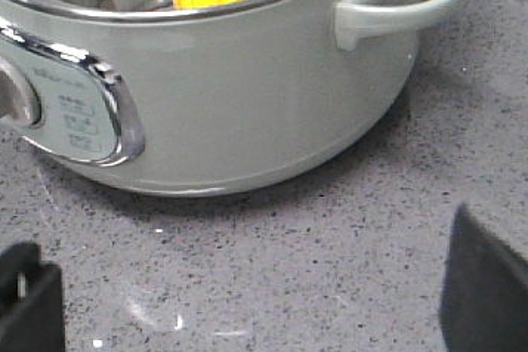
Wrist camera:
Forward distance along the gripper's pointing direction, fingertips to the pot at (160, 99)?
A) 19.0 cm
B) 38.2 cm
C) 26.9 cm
A) 19.0 cm
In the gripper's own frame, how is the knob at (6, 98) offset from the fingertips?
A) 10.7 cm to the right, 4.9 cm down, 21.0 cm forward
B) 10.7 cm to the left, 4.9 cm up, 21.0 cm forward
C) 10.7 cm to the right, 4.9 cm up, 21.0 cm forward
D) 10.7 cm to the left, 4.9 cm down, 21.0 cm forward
D) 10.7 cm to the left, 4.9 cm down, 21.0 cm forward
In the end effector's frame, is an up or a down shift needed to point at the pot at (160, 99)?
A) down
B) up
A) down
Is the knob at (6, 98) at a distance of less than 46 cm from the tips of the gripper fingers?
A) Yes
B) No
A) Yes
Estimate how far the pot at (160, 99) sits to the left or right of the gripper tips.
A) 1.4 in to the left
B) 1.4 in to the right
A) 1.4 in to the left
